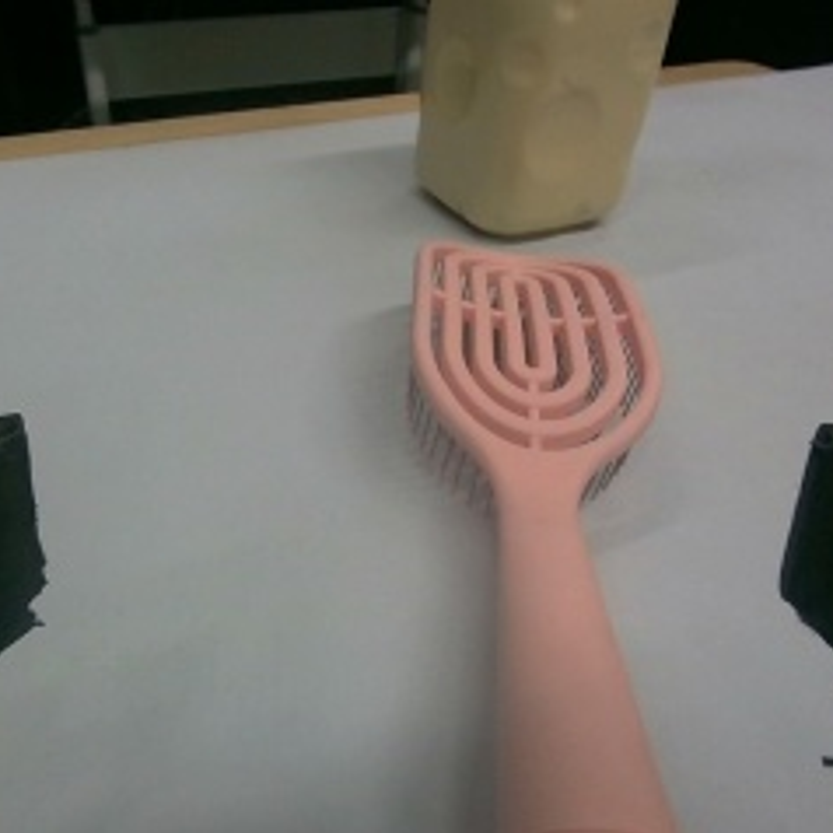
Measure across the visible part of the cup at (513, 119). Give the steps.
Actual span ≈ 9.7 cm
Endpoints: (421, 119), (642, 119)
Span in the image = 642 - 421 = 221 px
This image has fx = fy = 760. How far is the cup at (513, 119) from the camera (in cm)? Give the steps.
Depth = focal length · actual span / span in the image = 760 · 9.7 / 221 = 33.4 cm
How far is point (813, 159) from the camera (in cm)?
45.4
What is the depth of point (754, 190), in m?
0.413
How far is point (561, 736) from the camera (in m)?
0.133
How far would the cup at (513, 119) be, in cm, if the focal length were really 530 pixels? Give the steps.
Depth = focal length · actual span / span in the image = 530 · 9.7 / 221 = 23.3 cm
